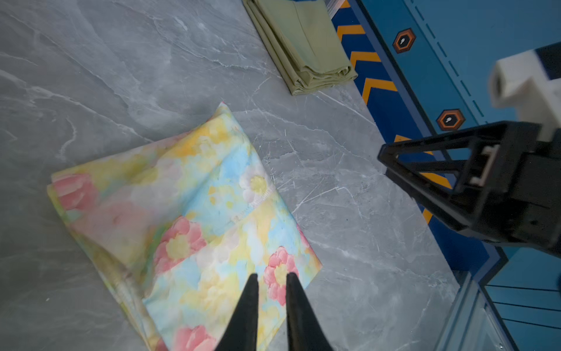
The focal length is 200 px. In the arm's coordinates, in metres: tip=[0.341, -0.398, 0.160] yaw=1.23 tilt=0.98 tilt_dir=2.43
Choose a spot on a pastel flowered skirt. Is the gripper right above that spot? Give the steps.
Pastel flowered skirt: at (174, 212)
Spot straight below the gripper: (212, 276)
Error right in the image ≈ -0.044 m
Error up in the image ≈ 0.049 m
Image right, in the arm's axes = (cos(yaw), sin(yaw)) = (cos(1.23), sin(1.23)) = (0.334, 0.942)
Image up, in the arm's axes = (-sin(yaw), cos(yaw)) = (-0.942, 0.334)
Move = error right × image right + error up × image up = -0.044 × (0.334, 0.942) + 0.049 × (-0.942, 0.334) = (-0.061, -0.025) m
Goal = tip + move = (0.341, -0.398) + (-0.061, -0.025) = (0.280, -0.423) m
Length of the move = √((-0.061)² + (-0.025)²) = 0.066 m
Lined up (within 0.02 m)? 0.066 ≥ 0.02, so no
